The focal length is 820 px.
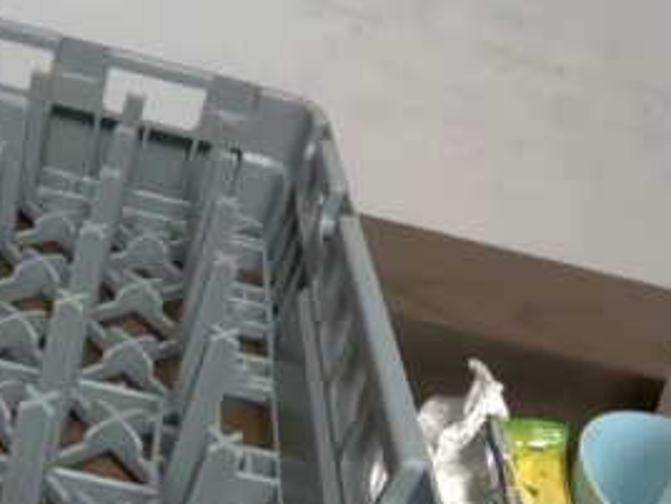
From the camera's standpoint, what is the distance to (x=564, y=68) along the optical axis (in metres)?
0.621

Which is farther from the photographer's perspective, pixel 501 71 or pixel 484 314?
pixel 501 71

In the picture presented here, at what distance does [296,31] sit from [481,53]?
13.1cm

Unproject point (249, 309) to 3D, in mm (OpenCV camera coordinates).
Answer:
(-48, 31, 440)

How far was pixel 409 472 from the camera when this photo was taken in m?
0.237

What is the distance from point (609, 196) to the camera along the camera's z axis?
0.674m

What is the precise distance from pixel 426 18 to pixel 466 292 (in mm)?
189

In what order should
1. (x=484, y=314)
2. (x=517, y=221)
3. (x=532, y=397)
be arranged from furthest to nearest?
(x=517, y=221), (x=484, y=314), (x=532, y=397)

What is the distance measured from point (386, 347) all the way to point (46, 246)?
24.5 cm

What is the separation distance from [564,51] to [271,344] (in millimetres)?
334

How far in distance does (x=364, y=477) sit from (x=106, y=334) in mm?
168

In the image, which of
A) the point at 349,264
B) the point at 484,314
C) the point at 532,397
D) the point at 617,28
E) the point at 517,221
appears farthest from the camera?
the point at 517,221

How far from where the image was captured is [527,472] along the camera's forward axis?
1.148 ft

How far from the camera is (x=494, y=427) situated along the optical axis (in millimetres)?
359

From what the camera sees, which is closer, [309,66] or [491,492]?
[491,492]

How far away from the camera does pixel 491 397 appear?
1.201ft

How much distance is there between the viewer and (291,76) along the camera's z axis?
0.593 meters

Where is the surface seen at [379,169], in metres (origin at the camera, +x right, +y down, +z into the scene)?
(0.029, -0.062, 0.636)

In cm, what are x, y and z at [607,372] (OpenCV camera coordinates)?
(16.2, 7.5, 53.8)

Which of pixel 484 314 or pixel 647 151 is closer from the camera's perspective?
pixel 484 314

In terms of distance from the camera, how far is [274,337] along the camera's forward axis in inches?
16.39

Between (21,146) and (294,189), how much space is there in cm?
16.5

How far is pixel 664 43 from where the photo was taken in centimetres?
62.3
